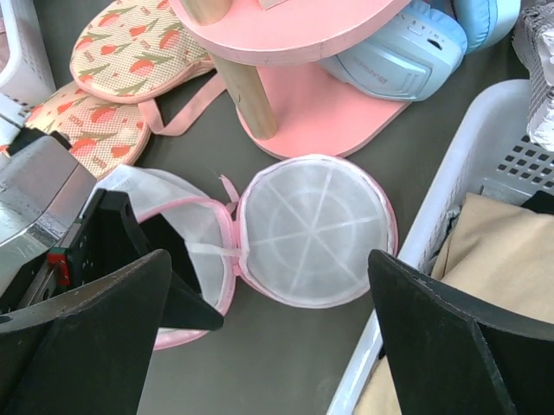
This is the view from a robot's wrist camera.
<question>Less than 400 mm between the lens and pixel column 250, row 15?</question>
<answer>Yes.</answer>
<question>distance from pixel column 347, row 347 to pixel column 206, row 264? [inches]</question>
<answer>6.2 in.</answer>
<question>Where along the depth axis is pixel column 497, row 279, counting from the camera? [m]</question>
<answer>0.236 m.</answer>
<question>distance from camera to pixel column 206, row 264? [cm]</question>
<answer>32.5 cm.</answer>
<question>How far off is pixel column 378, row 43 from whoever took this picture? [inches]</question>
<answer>11.1 in.</answer>
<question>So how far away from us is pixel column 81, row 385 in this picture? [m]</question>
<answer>0.079 m.</answer>
